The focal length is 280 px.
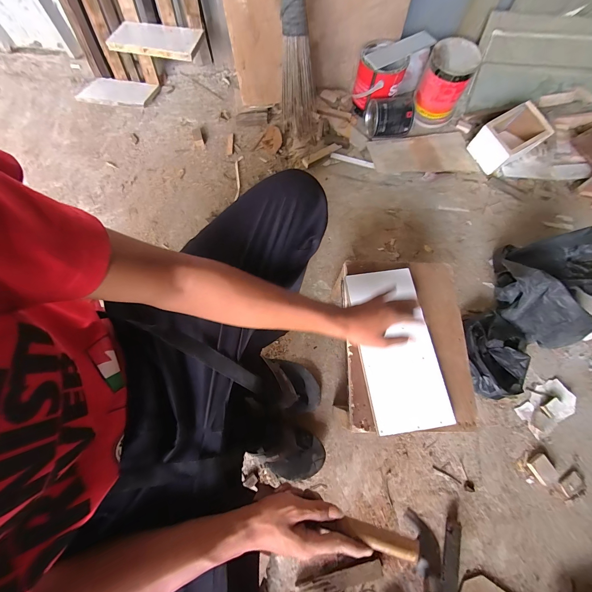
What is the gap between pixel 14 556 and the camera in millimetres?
224

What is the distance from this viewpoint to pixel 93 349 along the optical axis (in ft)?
1.09

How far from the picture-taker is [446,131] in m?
0.95

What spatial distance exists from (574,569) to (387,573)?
401 mm

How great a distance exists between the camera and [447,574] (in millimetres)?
578

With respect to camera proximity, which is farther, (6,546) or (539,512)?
(539,512)

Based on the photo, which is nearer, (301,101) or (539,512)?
(539,512)

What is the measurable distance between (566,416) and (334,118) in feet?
3.57

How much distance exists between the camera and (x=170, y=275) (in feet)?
0.99

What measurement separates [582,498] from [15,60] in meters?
2.27

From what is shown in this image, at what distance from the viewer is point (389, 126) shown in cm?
88.8

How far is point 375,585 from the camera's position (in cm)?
57.6

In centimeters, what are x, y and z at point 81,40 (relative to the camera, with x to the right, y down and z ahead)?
(-76.6, -91.1, 98.8)

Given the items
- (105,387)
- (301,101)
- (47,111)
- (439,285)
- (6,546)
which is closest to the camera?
(6,546)

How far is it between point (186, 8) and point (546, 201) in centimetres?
128.7

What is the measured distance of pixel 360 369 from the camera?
1.651ft

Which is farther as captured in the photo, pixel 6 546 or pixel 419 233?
pixel 419 233

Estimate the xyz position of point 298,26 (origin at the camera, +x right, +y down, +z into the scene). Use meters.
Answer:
(0.005, -0.716, 0.736)

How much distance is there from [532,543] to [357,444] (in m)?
0.42

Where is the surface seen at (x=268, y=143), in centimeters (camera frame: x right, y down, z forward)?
(-9.7, -53.6, 97.4)

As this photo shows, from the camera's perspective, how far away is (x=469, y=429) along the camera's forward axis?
18.75 inches

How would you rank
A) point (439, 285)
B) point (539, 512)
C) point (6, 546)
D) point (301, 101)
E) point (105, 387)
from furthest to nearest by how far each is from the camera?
point (301, 101) → point (539, 512) → point (439, 285) → point (105, 387) → point (6, 546)

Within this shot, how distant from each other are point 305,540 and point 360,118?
112.5 cm
